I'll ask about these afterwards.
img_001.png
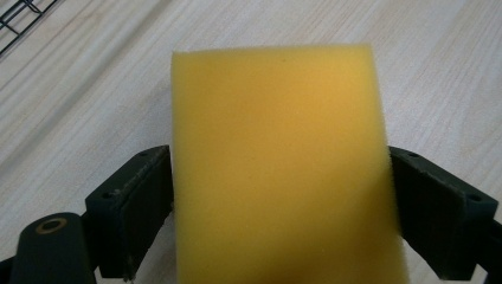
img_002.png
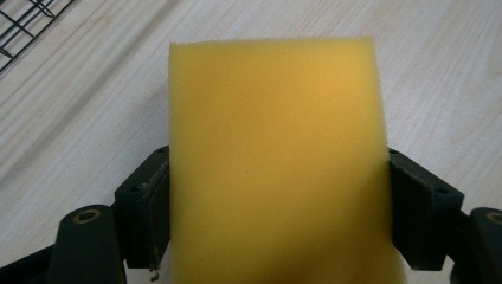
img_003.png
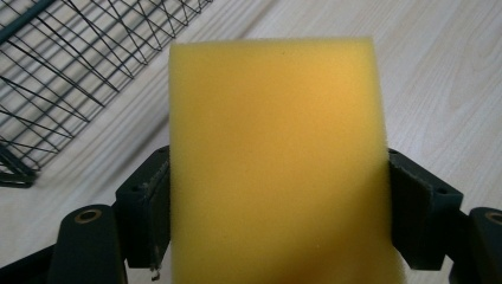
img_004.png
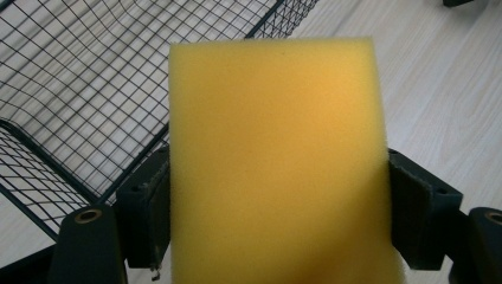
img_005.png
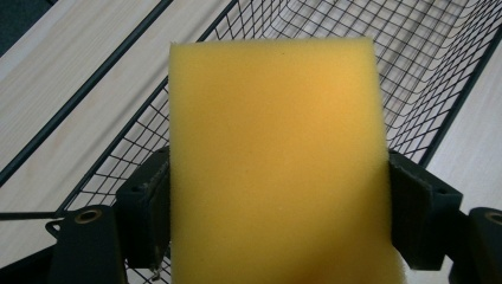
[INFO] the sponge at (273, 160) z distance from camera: 8 cm
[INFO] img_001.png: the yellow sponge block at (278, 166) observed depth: 7 cm
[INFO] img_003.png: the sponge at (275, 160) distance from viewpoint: 8 cm
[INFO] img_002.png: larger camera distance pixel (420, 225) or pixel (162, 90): Pixel (162, 90)
